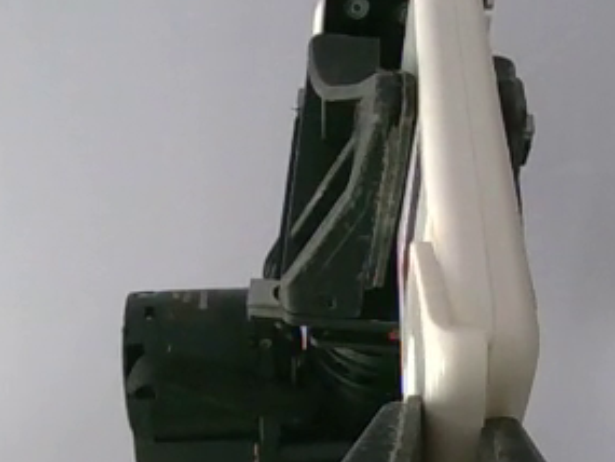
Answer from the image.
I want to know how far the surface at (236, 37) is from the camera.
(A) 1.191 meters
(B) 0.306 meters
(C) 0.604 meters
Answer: (C)
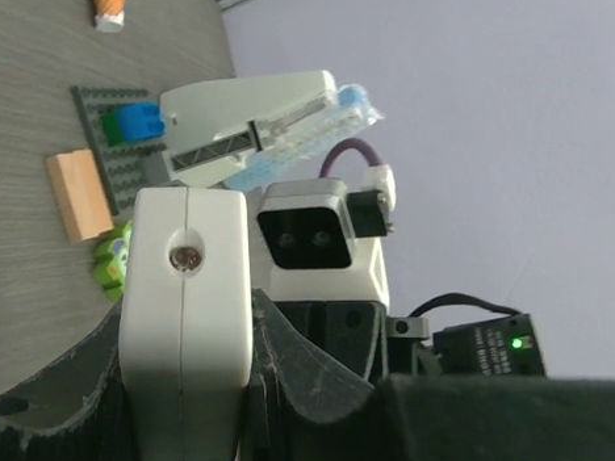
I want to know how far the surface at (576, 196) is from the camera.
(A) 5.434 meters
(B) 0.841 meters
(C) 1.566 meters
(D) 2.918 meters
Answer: (B)
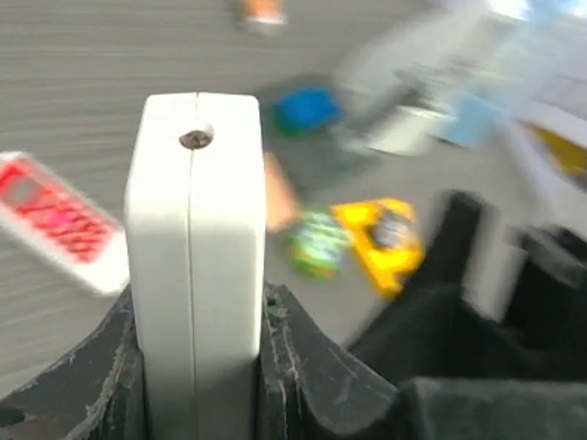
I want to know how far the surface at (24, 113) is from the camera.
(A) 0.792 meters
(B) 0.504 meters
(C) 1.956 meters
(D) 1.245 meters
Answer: (B)
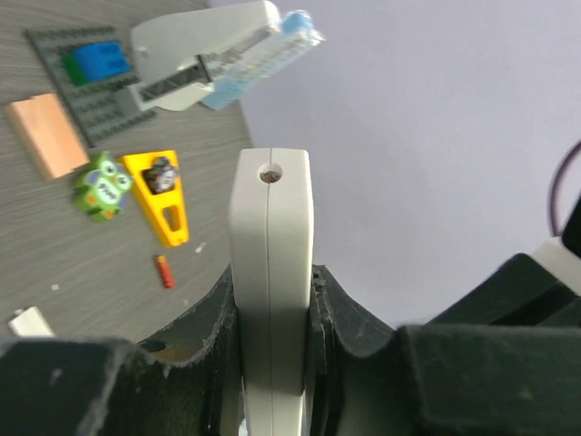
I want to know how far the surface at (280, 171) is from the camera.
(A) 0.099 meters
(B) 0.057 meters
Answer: (A)
